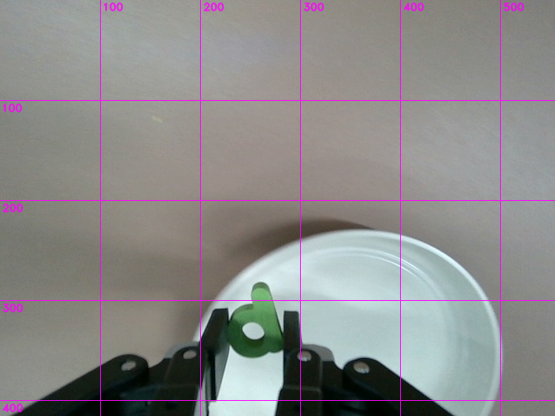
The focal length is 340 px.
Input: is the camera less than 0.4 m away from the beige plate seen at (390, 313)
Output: Yes
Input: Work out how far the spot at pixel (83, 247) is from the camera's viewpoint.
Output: Roughly 0.20 m from the viewpoint.
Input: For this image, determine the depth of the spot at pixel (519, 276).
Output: The camera is 0.23 m from the spot at pixel (519, 276).
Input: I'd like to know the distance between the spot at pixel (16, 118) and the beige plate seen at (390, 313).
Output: Looks like 0.26 m.
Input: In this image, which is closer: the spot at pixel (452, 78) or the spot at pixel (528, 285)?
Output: That's the spot at pixel (452, 78).
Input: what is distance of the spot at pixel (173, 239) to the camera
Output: It's 0.21 m away.
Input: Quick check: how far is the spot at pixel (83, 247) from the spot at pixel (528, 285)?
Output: I get 0.30 m.
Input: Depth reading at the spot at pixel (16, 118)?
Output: Close to 0.19 m.
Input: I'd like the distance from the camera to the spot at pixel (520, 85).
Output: That's 0.20 m.
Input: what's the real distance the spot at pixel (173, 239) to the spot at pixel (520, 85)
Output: Close to 0.23 m.
